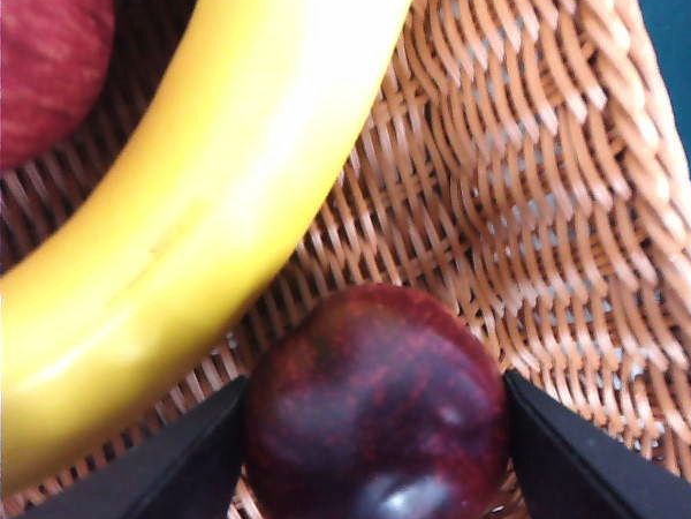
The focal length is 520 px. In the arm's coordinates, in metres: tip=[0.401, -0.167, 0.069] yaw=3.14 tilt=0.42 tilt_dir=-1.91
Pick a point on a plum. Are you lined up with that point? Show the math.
Plum: pixel (374, 412)
Spot straight below the gripper: (381, 388)
Gap right in the image ≈ -0.005 m
Gap up in the image ≈ 0.001 m
Image right, in the arm's axes = (cos(yaw), sin(yaw)) = (cos(3.14), sin(3.14)) = (-1.000, 0.002)
Image up, in the arm's axes = (-sin(yaw), cos(yaw)) = (-0.002, -1.000)
Move = gap right × image right + gap up × image up = -0.005 × (-1.000, 0.002) + 0.001 × (-0.002, -1.000) = (0.005, -0.001) m
Target = tip + move = (0.401, -0.167) + (0.005, -0.001) = (0.406, -0.168) m
Length of the move = √(0.005² + (-0.001)²) = 0.005 m
Lined up (within 0.02 m)? 0.005 < 0.02, so yes
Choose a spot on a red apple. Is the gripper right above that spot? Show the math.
Red apple: pixel (46, 66)
Spot straight below the gripper: (381, 388)
Gap right in the image ≈ -0.065 m
Gap up in the image ≈ 0.066 m
Image right, in the arm's axes = (cos(yaw), sin(yaw)) = (cos(3.14), sin(3.14)) = (-1.000, 0.002)
Image up, in the arm's axes = (-sin(yaw), cos(yaw)) = (-0.002, -1.000)
Move = gap right × image right + gap up × image up = -0.065 × (-1.000, 0.002) + 0.066 × (-0.002, -1.000) = (0.065, -0.066) m
Target = tip + move = (0.401, -0.167) + (0.065, -0.066) = (0.466, -0.233) m
Length of the move = √(0.065² + (-0.066)²) = 0.093 m
Lined up (within 0.02 m)? 0.093 ≥ 0.02, so no
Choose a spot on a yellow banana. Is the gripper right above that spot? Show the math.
Yellow banana: pixel (207, 216)
Spot straight below the gripper: (381, 388)
Gap right in the image ≈ -0.036 m
Gap up in the image ≈ 0.038 m
Image right, in the arm's axes = (cos(yaw), sin(yaw)) = (cos(3.14), sin(3.14)) = (-1.000, 0.002)
Image up, in the arm's axes = (-sin(yaw), cos(yaw)) = (-0.002, -1.000)
Move = gap right × image right + gap up × image up = -0.036 × (-1.000, 0.002) + 0.038 × (-0.002, -1.000) = (0.036, -0.038) m
Target = tip + move = (0.401, -0.167) + (0.036, -0.038) = (0.437, -0.205) m
Length of the move = √(0.036² + (-0.038)²) = 0.052 m
Lined up (within 0.02 m)? 0.052 ≥ 0.02, so no
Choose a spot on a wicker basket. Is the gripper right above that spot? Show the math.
Wicker basket: pixel (553, 216)
Spot straight below the gripper: (381, 388)
Gap right in the image ≈ 0.043 m
Gap up in the image ≈ 0.041 m
Image right, in the arm's axes = (cos(yaw), sin(yaw)) = (cos(3.14), sin(3.14)) = (-1.000, 0.002)
Image up, in the arm's axes = (-sin(yaw), cos(yaw)) = (-0.002, -1.000)
Move = gap right × image right + gap up × image up = 0.043 × (-1.000, 0.002) + 0.041 × (-0.002, -1.000) = (-0.043, -0.041) m
Target = tip + move = (0.401, -0.167) + (-0.043, -0.041) = (0.358, -0.208) m
Length of the move = √((-0.043)² + (-0.041)²) = 0.059 m
Lined up (within 0.02 m)? 0.059 ≥ 0.02, so no
